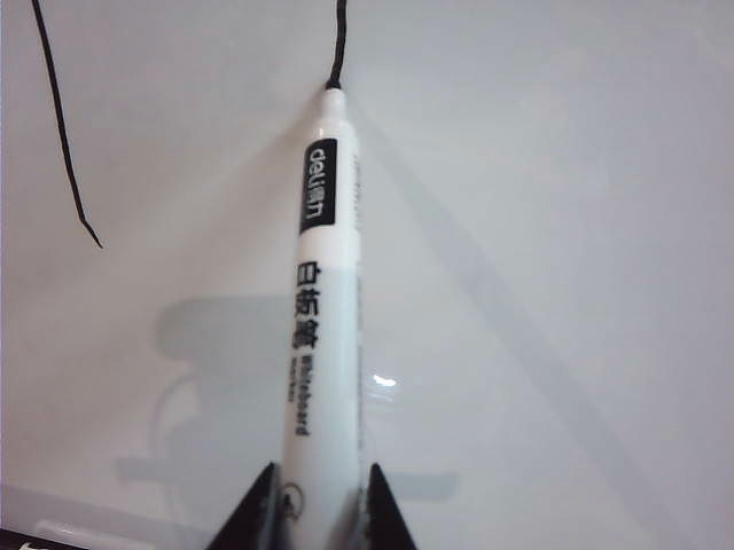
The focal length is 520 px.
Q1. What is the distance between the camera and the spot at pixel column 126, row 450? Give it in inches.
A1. Around 13.0 inches.

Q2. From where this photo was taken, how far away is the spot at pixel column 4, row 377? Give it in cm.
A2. Somewhere near 34.4 centimeters.

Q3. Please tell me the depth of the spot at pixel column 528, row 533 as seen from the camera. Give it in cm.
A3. It's 30.3 centimeters away.

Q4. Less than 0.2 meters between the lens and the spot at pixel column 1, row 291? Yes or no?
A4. No

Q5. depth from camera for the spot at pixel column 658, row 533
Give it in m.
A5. Close to 0.300 meters.

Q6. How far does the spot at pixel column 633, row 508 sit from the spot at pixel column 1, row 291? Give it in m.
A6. Straight line: 0.422 meters.

